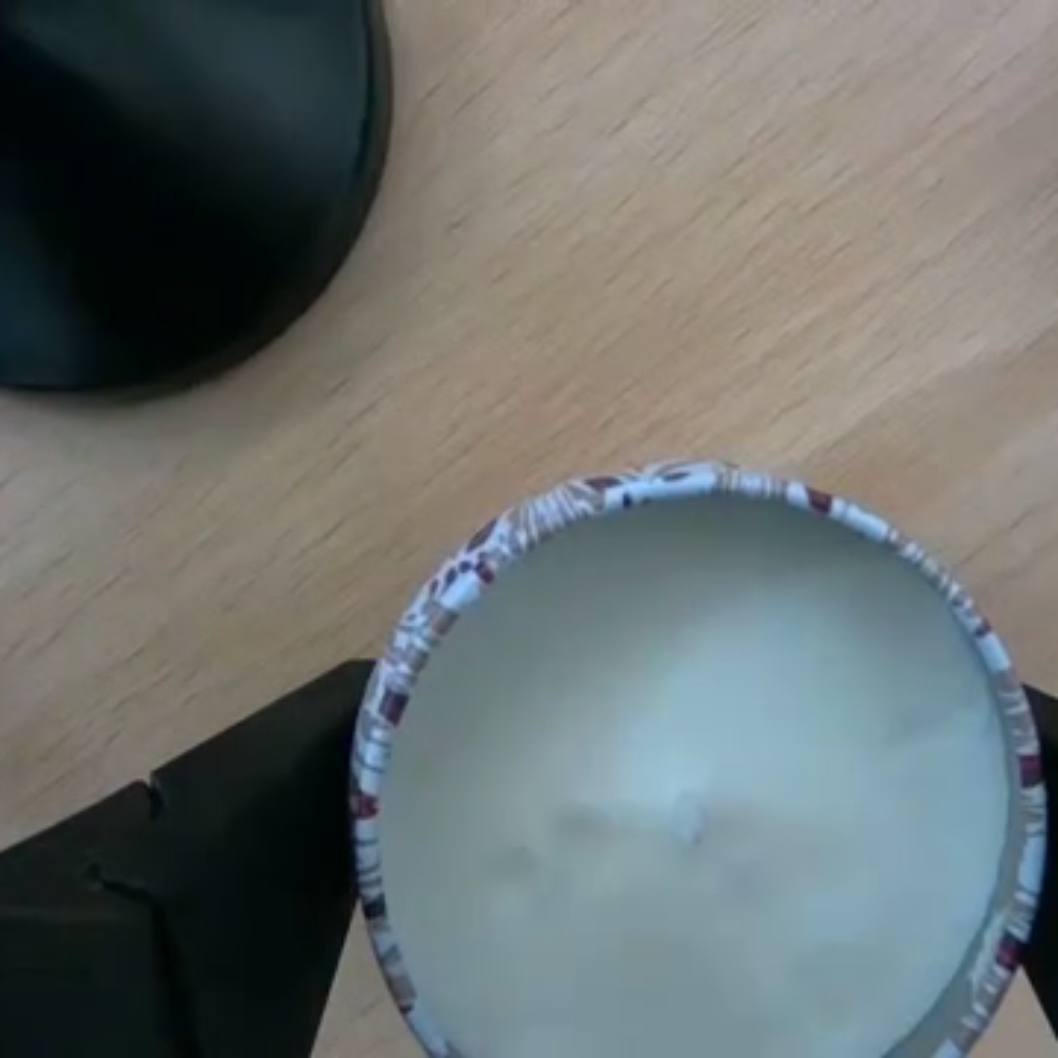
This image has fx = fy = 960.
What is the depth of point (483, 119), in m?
0.109
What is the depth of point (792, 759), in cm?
8.6
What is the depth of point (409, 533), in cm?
11.4
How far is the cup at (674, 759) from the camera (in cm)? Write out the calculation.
True span ≈ 5.9 cm
Endpoints: (354, 759), (1038, 759)
Apparent span = 1038 - 354 = 684 px
Distance from the camera = focal length × true span / apparent span = 960 × 5.9 / 684 = 8.3 cm
